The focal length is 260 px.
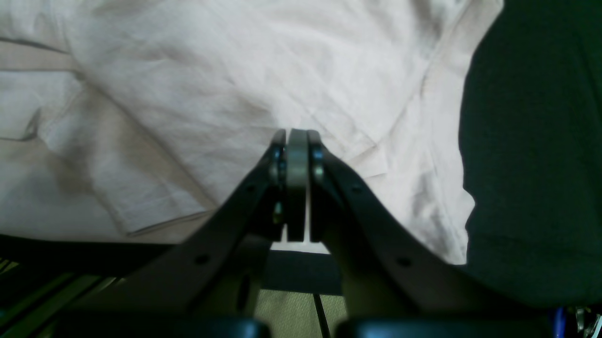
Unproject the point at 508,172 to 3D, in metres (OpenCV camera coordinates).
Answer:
(0.151, 0.002, 0.186)

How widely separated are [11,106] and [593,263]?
42.2cm

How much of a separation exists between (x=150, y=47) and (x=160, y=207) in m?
0.093

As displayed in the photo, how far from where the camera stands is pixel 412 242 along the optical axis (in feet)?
0.208

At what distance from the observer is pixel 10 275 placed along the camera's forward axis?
0.508ft

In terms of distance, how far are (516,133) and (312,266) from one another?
0.174 m

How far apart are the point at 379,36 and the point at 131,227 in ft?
0.632

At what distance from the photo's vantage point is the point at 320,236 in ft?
0.321

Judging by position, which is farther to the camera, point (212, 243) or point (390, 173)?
point (390, 173)

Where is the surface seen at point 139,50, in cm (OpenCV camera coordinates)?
(-9.2, -6.7, 14.5)

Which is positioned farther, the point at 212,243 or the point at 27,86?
the point at 27,86

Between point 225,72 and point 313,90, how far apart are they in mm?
53

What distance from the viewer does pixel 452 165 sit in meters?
0.180

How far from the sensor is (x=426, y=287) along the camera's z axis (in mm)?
50

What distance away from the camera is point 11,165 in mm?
149

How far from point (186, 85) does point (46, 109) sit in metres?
0.083

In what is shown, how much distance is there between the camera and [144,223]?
0.511ft

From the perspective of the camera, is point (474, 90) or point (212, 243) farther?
point (474, 90)

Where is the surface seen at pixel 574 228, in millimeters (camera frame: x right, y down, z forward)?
(212, 46, 197)

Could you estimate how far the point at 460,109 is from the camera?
177 mm

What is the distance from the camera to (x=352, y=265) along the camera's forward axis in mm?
75
